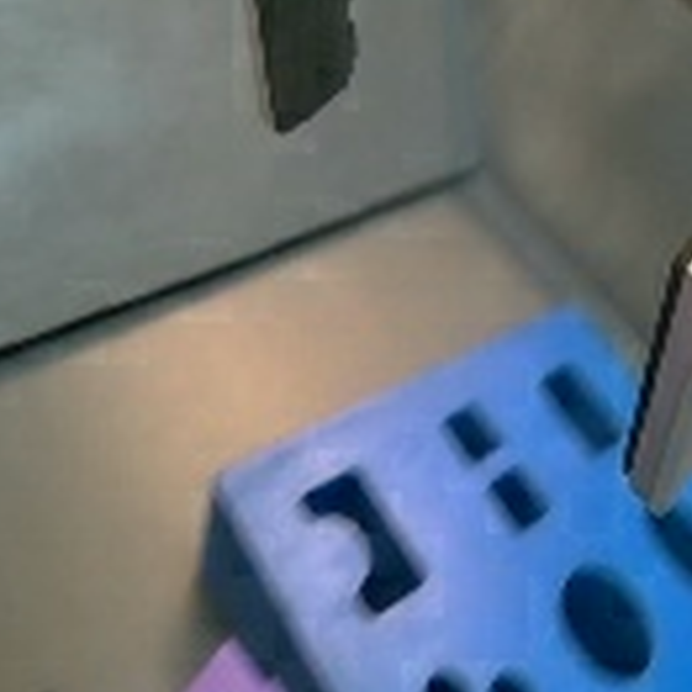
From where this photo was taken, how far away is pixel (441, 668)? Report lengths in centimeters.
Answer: 30.4 cm
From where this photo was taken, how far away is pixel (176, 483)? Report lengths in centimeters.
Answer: 38.6 cm
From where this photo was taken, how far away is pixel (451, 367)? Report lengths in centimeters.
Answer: 40.1 cm
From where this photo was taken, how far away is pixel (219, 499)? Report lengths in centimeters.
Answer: 32.9 cm
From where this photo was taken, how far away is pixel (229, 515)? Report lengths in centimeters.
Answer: 32.4 cm
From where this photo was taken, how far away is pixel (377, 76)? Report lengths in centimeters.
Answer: 55.0 cm
